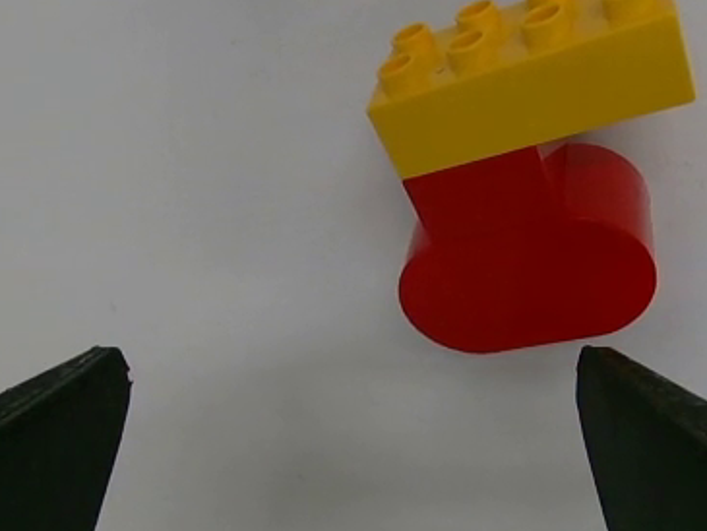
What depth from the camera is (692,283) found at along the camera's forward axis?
19.8 cm

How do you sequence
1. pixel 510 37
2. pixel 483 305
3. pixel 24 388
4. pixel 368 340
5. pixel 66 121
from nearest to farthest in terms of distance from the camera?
pixel 24 388, pixel 510 37, pixel 483 305, pixel 368 340, pixel 66 121

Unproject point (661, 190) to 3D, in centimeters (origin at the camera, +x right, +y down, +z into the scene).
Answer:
(8.3, -2.0, 20.1)

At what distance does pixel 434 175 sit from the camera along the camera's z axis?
0.167 metres

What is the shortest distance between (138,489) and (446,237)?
176mm

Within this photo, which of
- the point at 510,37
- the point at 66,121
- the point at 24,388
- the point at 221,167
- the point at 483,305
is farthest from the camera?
the point at 66,121

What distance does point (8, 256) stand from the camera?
0.315 metres

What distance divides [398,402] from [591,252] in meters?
0.090

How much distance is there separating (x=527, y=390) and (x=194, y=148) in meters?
0.142

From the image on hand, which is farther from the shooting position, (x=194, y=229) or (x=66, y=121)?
(x=66, y=121)

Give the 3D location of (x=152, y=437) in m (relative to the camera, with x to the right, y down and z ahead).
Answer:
(-0.075, 0.064, 0.283)

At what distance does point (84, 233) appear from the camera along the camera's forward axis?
29.6cm

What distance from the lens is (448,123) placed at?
0.158 m

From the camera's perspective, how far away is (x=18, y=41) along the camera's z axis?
30.9 cm

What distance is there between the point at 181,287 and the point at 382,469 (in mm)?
98

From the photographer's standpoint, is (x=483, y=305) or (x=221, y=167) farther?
(x=221, y=167)

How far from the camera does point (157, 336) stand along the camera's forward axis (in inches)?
11.04

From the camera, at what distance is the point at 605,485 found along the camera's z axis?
0.429 ft

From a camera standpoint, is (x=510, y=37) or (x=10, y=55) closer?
(x=510, y=37)

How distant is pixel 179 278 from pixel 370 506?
105 mm

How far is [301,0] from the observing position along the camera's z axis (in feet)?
0.819

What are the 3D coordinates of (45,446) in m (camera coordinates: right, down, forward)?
(-0.047, 0.028, 0.117)

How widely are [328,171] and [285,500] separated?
0.367 feet
